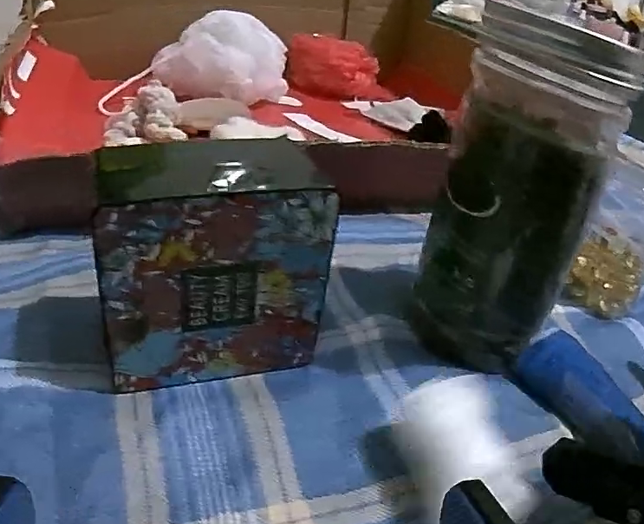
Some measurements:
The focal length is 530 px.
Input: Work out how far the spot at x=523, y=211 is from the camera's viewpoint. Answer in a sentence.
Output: From the viewpoint of this photo, the spot at x=523, y=211 is 16.3 cm away.
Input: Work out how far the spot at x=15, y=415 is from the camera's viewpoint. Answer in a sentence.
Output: From the viewpoint of this photo, the spot at x=15, y=415 is 13.7 cm away.
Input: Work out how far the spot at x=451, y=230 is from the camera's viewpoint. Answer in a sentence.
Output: From the viewpoint of this photo, the spot at x=451, y=230 is 18.2 cm away.
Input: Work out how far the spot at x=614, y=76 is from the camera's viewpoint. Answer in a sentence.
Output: From the viewpoint of this photo, the spot at x=614, y=76 is 13.5 cm away.
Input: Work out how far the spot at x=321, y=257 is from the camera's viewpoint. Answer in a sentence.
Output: From the viewpoint of this photo, the spot at x=321, y=257 is 15.7 cm away.
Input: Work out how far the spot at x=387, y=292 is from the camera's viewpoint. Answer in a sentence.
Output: From the viewpoint of this photo, the spot at x=387, y=292 is 22.2 cm away.
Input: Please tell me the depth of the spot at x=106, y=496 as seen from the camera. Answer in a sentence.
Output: The picture puts the spot at x=106, y=496 at a depth of 12.4 cm.
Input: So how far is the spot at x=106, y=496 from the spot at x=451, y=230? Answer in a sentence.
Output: The direct distance between the spot at x=106, y=496 and the spot at x=451, y=230 works out to 13.8 cm.
